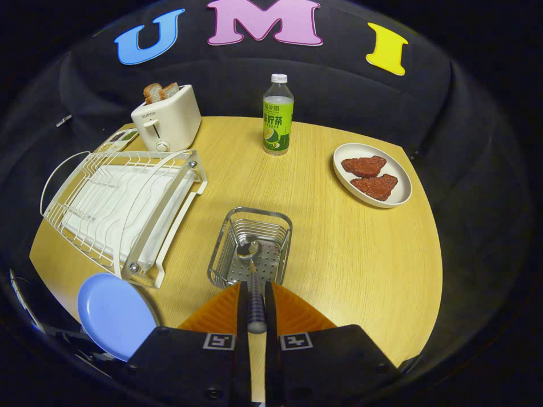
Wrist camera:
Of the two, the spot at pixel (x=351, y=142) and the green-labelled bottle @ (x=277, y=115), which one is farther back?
The spot at pixel (x=351, y=142), I'd say.
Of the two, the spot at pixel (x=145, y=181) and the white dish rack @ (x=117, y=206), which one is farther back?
The white dish rack @ (x=117, y=206), I'd say.
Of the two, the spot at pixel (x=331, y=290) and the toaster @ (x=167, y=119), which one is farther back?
The toaster @ (x=167, y=119), I'd say.
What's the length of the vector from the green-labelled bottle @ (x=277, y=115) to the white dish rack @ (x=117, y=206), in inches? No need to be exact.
~15 in
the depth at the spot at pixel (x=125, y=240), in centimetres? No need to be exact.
Close to 26 cm.
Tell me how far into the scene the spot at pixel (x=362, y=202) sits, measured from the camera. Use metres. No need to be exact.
Roughly 0.34 m.
